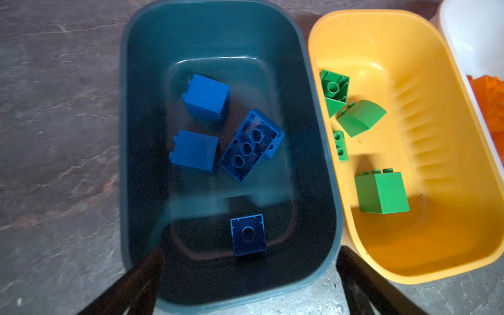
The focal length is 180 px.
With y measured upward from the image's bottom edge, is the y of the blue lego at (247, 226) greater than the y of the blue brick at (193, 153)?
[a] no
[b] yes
[a]
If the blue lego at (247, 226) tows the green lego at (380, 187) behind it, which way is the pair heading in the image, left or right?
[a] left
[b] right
[a]
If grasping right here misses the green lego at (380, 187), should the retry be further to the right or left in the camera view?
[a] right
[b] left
[a]
